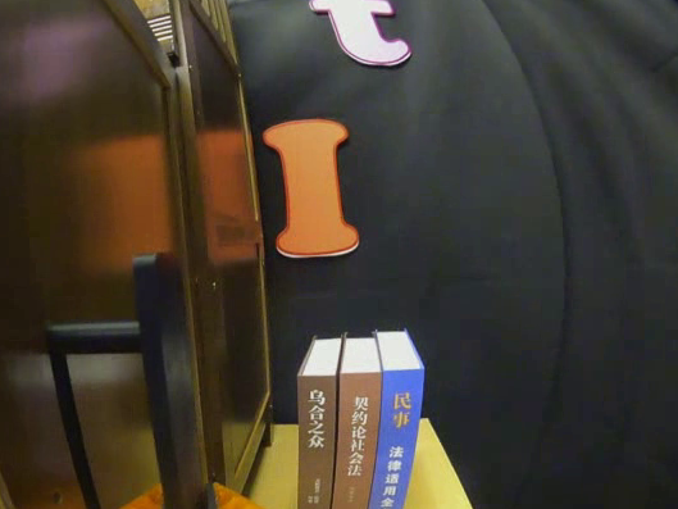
Q: Is pixel (x=476, y=487) in front of pixel (x=22, y=255), as seen from the camera? Reply YES or NO.
A: NO
Q: Which has more distance from the camera: pixel (x=371, y=226) or pixel (x=397, y=458)?
A: Pixel (x=371, y=226)
Q: How far back from the lens is pixel (x=21, y=169)?
A: Approx. 3.3 inches
Q: What's the depth of pixel (x=208, y=298) in this frame?
A: Approx. 13.1 inches
Q: Estimate the distance between the camera and pixel (x=382, y=296).
A: Approx. 34.0 inches
